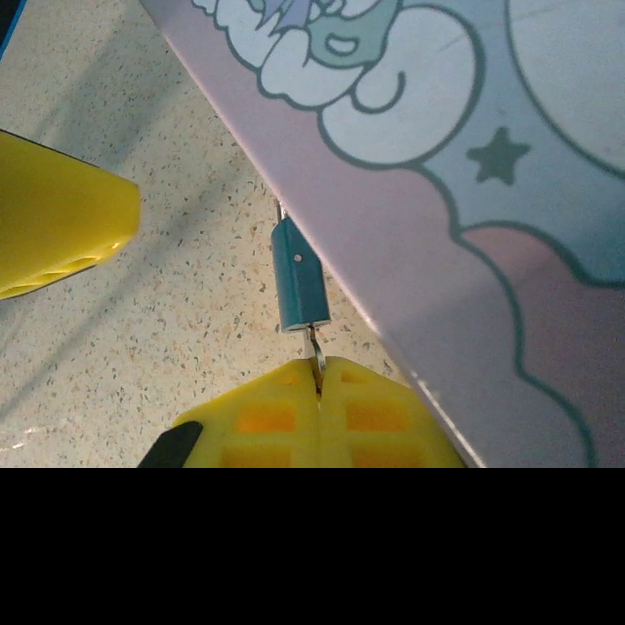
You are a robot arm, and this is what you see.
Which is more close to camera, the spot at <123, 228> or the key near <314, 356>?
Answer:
The key near <314, 356> is the nearer one.
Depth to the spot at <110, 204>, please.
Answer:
I'd say 11.1 centimeters.
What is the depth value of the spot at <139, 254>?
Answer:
Somewhere near 20.2 centimeters.
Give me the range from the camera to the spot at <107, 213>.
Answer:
It's about 11.1 centimeters away.
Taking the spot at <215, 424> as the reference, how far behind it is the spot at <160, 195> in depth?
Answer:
The spot at <160, 195> is farther by 14.0 centimeters.
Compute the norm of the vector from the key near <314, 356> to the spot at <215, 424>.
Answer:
Looks like 3.3 centimeters.
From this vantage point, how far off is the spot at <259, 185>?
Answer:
That's 16.4 centimeters.
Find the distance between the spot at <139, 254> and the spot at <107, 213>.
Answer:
That's roughly 9.8 centimeters.
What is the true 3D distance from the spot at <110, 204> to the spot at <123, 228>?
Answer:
That's roughly 0.8 centimeters.
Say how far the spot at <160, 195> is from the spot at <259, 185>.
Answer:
Roughly 7.0 centimeters.
